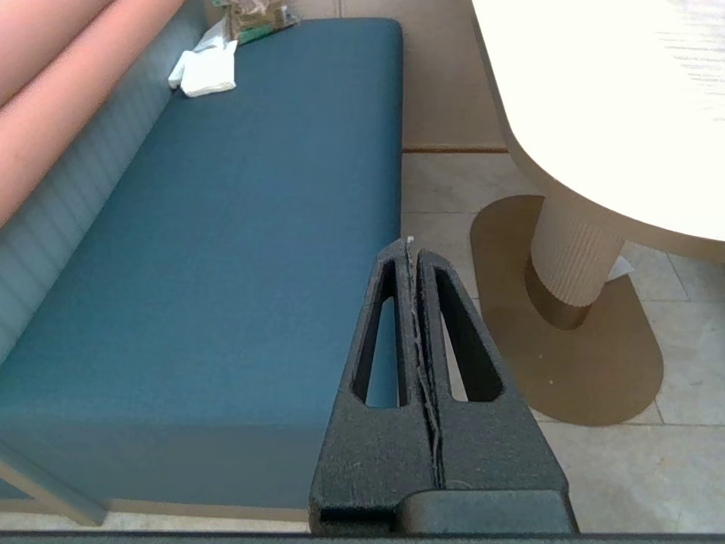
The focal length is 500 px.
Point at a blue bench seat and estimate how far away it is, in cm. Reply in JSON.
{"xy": [219, 249], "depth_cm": 70.3}
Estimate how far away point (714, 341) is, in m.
1.16
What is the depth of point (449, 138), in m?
1.65
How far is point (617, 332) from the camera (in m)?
1.12
